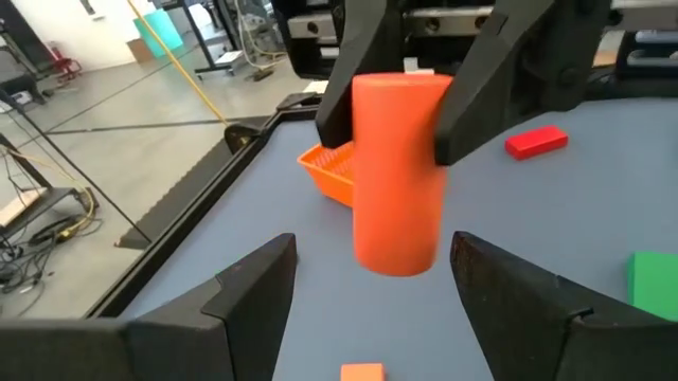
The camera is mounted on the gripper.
Seen from the camera, would moving rightward make the gripper's sideways miss of the green block located at [653, 266] worse?
No
Gripper shoves the red block located at [545, 139] sideways, camera view: which way does it go, left or right?
Right
To crop the red block located at [545, 139] out of the photo while keeping the green block located at [653, 266], which edge should you trim from: bottom or top?
Top
If the green block located at [653, 266] and the red block located at [545, 139] were slid sideways until both sat on one line of sight from the camera, which would block the view of the other, the green block located at [653, 266] or the red block located at [545, 139]?
The green block
Suppose a hand presses on the camera-view right side of the red block located at [545, 139] and shoves it sideways; will the red block located at [545, 139] go toward the gripper or away from the gripper?
Toward the gripper
